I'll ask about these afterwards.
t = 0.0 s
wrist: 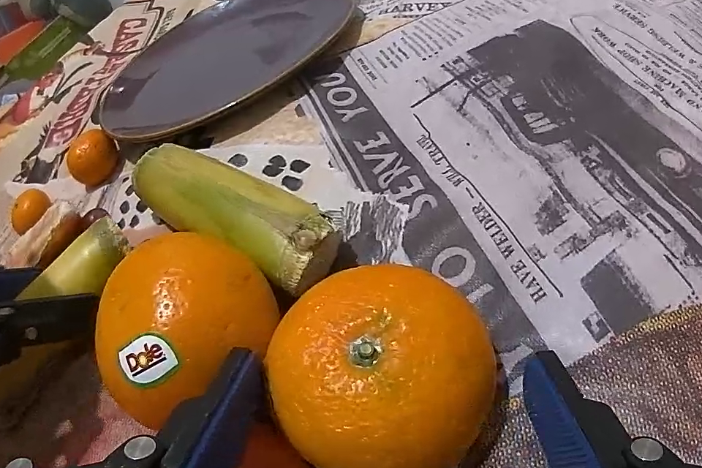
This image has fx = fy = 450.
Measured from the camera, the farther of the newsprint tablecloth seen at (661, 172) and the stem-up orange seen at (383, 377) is the newsprint tablecloth.
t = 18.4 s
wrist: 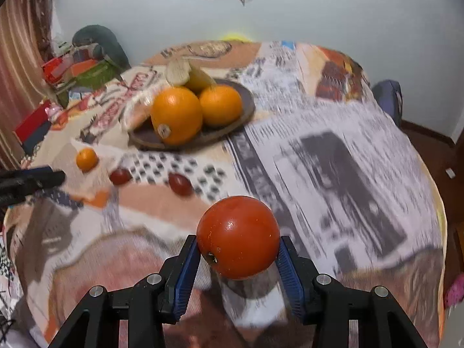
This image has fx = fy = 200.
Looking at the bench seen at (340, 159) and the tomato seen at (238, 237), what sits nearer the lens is the tomato.
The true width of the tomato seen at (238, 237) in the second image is 4.3 cm.
